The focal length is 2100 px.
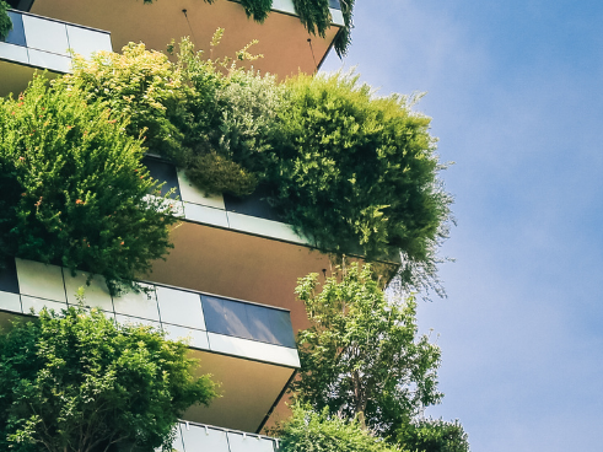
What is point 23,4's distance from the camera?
39.6 metres

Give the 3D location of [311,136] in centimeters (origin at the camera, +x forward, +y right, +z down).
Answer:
(3764, 16, -158)

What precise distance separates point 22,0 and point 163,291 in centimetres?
783

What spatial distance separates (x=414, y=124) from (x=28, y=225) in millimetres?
8258

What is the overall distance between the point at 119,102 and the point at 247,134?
2773 mm

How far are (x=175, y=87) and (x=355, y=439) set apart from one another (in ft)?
23.6

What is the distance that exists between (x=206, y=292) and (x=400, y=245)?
3.64 meters

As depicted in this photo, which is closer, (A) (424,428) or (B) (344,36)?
(A) (424,428)

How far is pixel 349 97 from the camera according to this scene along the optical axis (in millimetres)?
37817

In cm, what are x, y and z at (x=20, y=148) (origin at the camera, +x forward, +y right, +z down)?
(3296, -443, -123)

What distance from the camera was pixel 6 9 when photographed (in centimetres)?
3733

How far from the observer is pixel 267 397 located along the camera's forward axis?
118 ft

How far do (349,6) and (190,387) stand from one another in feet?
41.9

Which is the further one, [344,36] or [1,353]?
[344,36]

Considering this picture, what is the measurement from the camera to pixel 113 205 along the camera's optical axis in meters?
33.6

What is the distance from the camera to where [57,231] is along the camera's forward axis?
33.1 meters

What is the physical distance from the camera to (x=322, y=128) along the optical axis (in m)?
37.6

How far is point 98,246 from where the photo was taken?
3363cm

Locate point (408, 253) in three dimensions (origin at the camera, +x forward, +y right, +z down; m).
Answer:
(38.35, 1.93, 0.51)

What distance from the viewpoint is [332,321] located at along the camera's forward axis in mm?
36095
